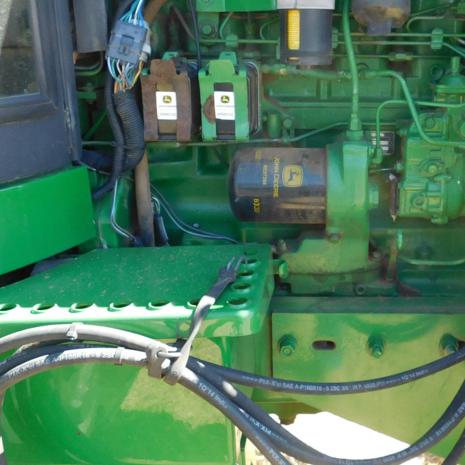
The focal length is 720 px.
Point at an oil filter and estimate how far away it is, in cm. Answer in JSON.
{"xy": [279, 184], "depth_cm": 128.9}
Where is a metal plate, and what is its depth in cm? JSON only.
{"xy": [111, 298], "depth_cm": 103.4}
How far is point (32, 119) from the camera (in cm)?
111.9
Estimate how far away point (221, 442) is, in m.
1.051
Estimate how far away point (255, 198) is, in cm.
129.8
